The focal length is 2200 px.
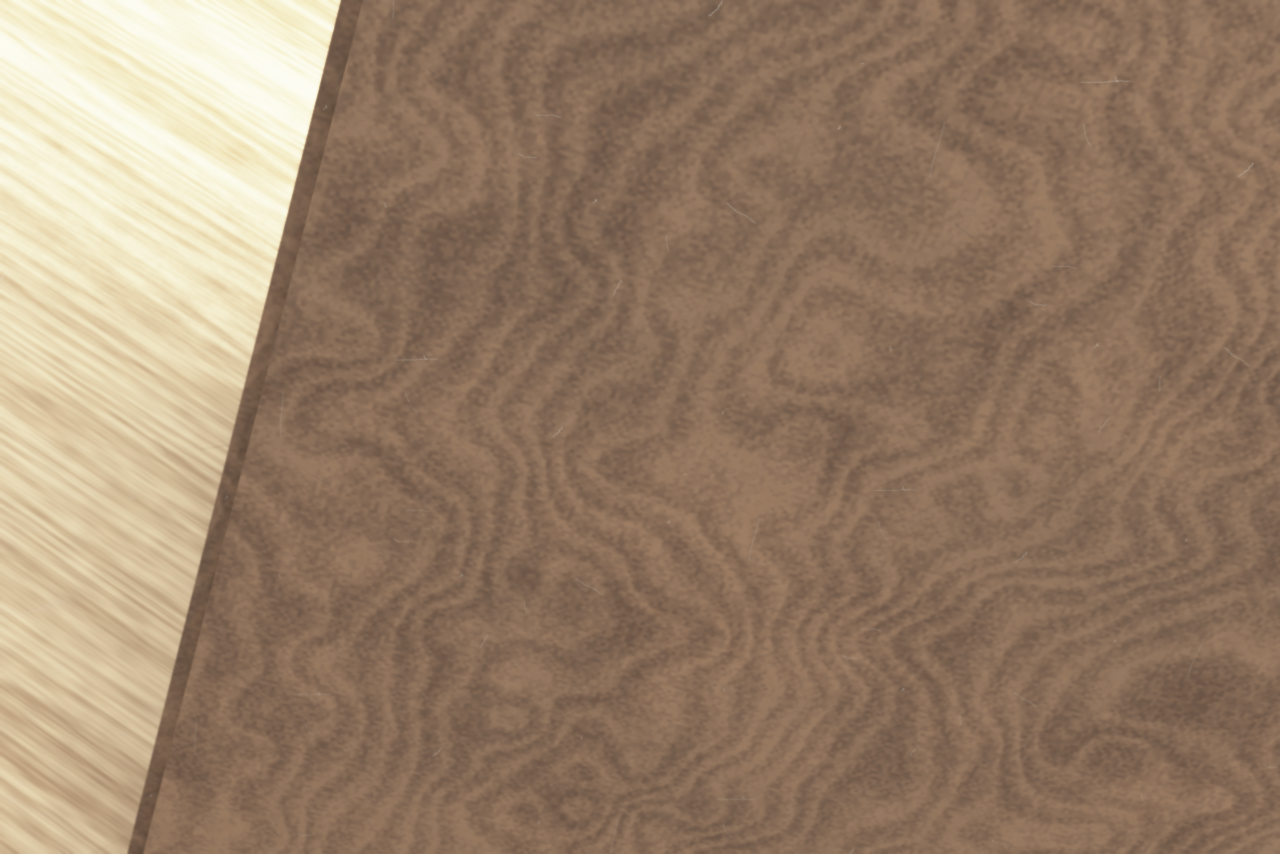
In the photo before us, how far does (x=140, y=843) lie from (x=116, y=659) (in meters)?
0.240

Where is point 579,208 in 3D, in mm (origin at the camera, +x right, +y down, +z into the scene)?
(-10, -37, 368)

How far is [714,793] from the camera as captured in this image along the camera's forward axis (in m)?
0.459

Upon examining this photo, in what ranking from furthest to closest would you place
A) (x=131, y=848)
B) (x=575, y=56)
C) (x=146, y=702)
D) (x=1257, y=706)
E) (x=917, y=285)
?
(x=146, y=702) > (x=131, y=848) > (x=1257, y=706) > (x=917, y=285) > (x=575, y=56)

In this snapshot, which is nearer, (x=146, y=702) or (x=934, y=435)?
(x=934, y=435)

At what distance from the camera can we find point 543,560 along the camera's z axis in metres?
0.419

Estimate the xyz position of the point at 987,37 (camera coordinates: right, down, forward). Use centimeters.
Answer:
(5.4, -6.1, 34.4)

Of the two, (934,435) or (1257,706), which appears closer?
(934,435)

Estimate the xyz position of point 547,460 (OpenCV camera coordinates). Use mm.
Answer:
(-17, 6, 403)

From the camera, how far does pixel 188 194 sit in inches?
35.96

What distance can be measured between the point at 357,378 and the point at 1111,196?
0.443ft

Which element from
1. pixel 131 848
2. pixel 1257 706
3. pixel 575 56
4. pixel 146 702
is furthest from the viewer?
pixel 146 702

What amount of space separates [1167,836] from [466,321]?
0.191m

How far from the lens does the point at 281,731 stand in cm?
45.3

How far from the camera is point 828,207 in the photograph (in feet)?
1.199

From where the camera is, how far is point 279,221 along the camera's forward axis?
36.16 inches

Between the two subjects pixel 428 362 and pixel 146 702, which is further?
pixel 146 702

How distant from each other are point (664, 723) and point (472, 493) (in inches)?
2.76

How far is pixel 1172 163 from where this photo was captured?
1.170 ft

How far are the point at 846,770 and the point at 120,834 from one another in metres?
0.298

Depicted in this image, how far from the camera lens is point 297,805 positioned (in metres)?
0.468

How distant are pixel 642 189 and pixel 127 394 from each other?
0.486 metres

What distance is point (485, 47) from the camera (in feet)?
1.147
